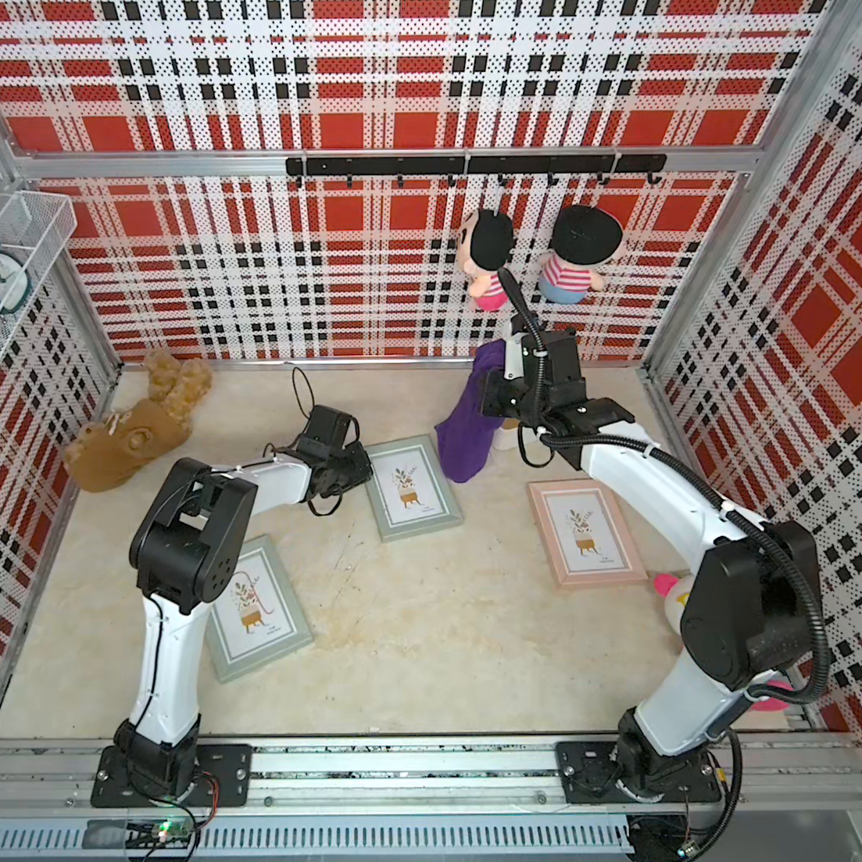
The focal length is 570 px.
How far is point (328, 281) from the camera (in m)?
1.137
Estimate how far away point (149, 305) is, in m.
1.165
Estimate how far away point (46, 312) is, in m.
1.043
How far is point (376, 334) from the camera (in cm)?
125.8
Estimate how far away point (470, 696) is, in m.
0.823
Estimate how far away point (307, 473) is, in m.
0.763
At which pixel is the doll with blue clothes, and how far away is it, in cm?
(582, 237), 93.9 cm
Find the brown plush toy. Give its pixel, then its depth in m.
(104, 452), 0.988 m
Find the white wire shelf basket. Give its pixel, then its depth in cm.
(36, 227), 92.1 cm
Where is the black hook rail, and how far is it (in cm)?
(600, 165), 90.1 cm
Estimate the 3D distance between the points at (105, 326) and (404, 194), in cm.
66.9
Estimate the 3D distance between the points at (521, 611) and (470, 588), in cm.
8.6
